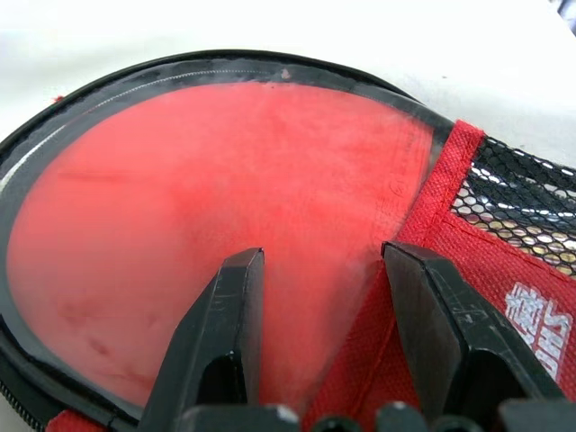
depth at pixel (51, 417): 0.079 m
depth of pixel (193, 346): 0.063 m
spatial distance pixel (193, 346) to pixel (257, 113): 0.119 m
pixel (99, 175) depth: 0.138 m
